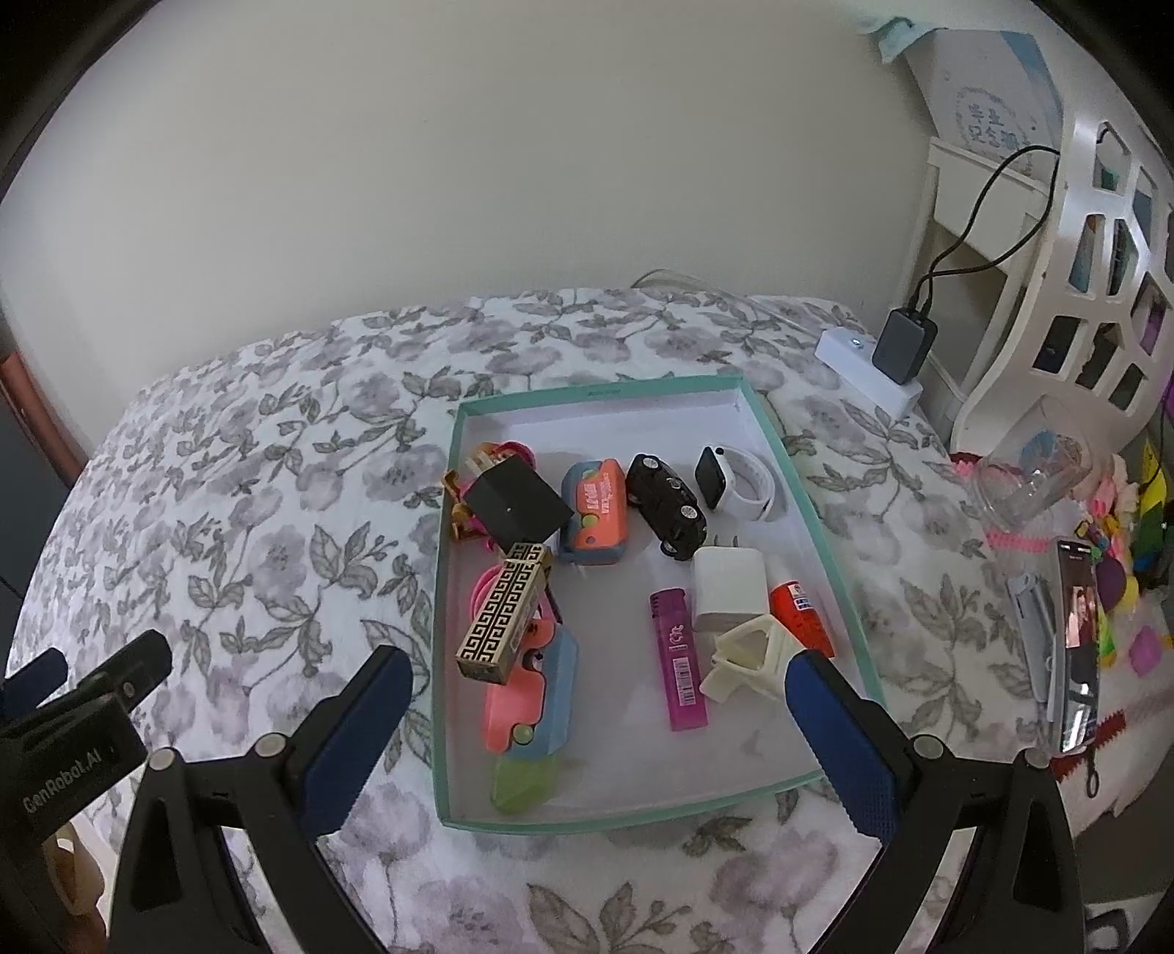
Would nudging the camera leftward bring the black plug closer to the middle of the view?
no
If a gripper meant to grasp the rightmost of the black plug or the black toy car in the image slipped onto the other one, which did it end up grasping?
the black toy car
